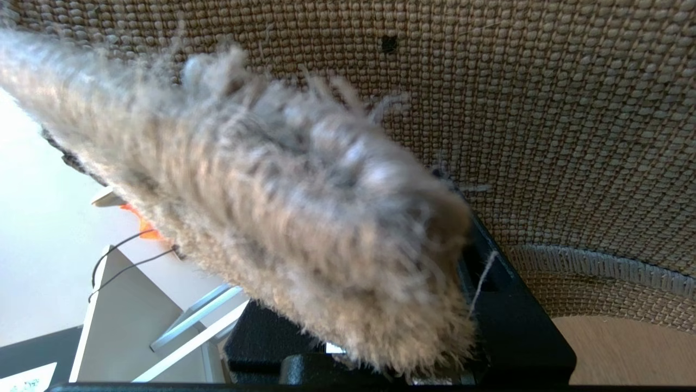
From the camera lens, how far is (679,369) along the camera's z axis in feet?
1.424

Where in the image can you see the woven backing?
[544,135]
